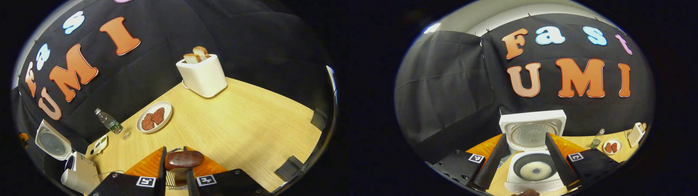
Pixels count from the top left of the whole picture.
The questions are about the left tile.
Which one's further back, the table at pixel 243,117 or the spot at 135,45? spot at 135,45
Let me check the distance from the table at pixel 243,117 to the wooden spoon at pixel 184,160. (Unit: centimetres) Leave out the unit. 25.7
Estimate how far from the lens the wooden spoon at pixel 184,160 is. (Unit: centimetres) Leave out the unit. 8.4
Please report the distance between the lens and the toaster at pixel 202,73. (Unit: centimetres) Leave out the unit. 34.7
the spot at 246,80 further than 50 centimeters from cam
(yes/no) yes
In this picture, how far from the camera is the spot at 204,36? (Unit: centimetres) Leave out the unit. 67.2
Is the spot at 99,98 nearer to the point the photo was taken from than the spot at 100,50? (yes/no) no
